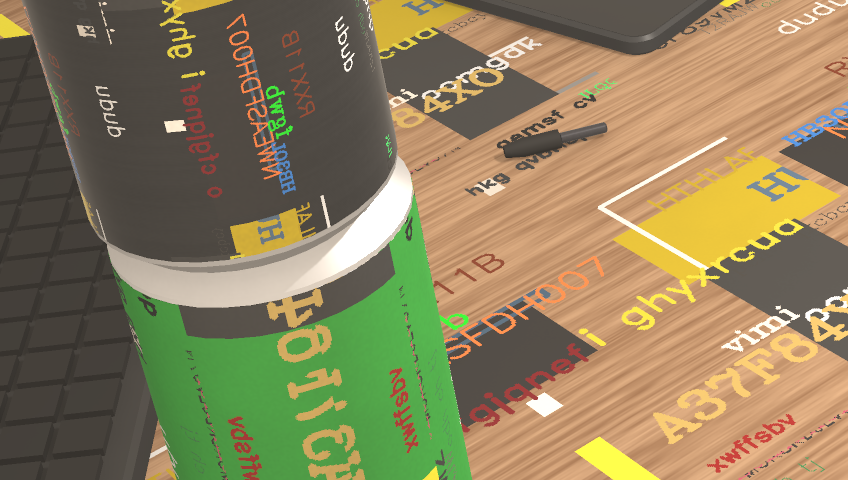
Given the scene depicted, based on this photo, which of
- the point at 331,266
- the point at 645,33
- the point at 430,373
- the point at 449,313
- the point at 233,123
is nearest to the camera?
the point at 233,123

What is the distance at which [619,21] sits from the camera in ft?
2.722

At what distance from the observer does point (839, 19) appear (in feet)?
2.686

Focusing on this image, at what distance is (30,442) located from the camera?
652mm

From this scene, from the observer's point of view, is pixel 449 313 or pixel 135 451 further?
pixel 449 313

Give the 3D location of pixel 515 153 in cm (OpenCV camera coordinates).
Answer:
(3.3, -3.2, 77.0)

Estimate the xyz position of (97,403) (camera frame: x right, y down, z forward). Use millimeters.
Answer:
(-103, 51, 663)

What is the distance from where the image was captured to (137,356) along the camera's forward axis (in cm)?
68.6

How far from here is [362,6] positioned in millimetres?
330

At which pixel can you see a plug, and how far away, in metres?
[549, 140], 0.770 metres

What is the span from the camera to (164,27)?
1.009 ft

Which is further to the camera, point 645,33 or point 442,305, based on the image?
point 645,33

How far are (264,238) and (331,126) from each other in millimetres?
21

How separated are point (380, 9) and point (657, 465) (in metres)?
0.328

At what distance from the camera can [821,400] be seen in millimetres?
632

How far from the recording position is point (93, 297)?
2.358 ft

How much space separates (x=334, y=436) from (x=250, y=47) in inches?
2.95

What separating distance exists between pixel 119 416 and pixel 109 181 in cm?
34.0
